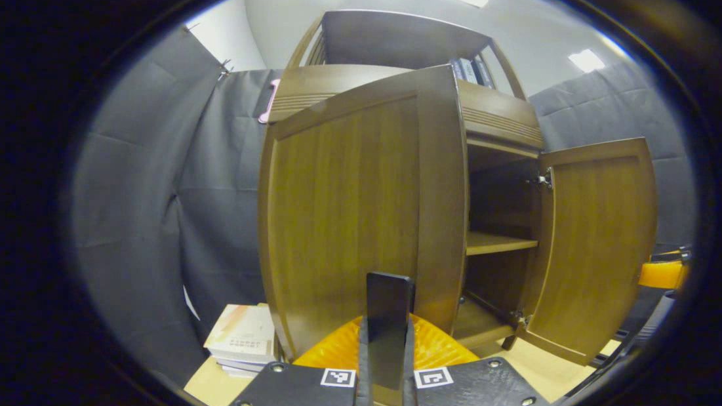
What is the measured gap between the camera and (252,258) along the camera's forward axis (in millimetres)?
432

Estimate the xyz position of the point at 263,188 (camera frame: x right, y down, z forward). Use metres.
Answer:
(-0.084, -0.015, 0.165)

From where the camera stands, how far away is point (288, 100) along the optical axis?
0.587 feet

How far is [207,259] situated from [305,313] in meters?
0.42

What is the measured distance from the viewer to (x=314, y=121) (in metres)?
0.16

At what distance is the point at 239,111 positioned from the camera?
45.0 cm

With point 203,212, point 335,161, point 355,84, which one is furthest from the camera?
point 203,212

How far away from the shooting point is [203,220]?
0.41 meters

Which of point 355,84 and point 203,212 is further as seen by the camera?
point 203,212

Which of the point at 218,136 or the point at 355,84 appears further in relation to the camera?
the point at 218,136

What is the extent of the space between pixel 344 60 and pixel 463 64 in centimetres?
23.7

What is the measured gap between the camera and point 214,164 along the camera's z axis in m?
0.42

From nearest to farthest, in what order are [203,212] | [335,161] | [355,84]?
[335,161]
[355,84]
[203,212]

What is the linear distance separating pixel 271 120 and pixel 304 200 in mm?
102

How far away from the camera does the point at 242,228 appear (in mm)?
432

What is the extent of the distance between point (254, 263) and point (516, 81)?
67.0 centimetres

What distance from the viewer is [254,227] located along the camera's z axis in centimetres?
43.9

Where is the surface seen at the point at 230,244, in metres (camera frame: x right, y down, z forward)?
(-0.315, 0.106, 0.422)

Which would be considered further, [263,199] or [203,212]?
[203,212]

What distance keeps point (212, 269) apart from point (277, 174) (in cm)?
44.4

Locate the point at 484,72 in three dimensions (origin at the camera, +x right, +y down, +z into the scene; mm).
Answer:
(197, -256, 240)

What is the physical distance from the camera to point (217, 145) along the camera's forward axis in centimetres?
42.8

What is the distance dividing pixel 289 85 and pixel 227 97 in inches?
18.25
